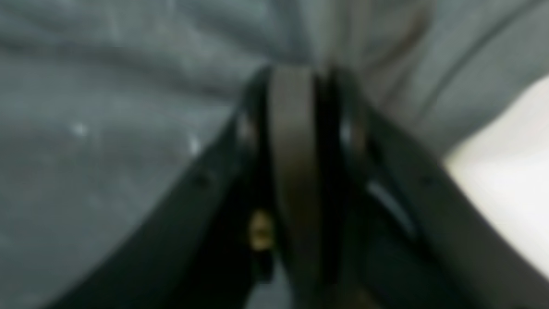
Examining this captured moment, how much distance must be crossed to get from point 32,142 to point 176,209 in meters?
0.075

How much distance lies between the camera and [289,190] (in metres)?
0.096

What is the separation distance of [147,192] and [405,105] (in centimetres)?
6.7

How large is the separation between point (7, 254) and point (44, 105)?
3.9 centimetres

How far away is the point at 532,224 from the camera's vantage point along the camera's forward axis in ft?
0.436

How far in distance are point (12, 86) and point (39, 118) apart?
0.011m

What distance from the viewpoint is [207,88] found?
0.416 ft

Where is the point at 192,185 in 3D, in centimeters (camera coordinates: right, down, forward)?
(-1.3, 0.5, 8.4)

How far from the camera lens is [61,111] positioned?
0.135m

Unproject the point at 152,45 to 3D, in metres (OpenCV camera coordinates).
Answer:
(-0.030, -0.028, 0.131)

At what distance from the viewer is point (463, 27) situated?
0.119m

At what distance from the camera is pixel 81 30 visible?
134 mm

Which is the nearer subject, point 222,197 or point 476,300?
point 476,300

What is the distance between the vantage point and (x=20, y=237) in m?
0.136

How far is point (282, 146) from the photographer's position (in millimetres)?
95

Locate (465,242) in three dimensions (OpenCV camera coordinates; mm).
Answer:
(26, 12, 67)

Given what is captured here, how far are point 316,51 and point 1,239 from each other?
9.4 centimetres

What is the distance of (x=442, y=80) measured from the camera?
0.392 feet

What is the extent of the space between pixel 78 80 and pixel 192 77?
3.0 centimetres
